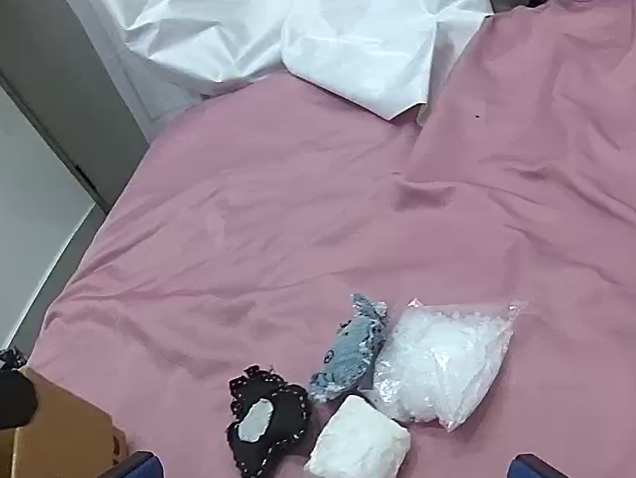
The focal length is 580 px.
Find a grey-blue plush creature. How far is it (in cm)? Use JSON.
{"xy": [357, 341], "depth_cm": 30.6}
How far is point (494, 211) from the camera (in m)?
0.35
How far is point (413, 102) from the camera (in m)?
0.45
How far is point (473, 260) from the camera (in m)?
0.34
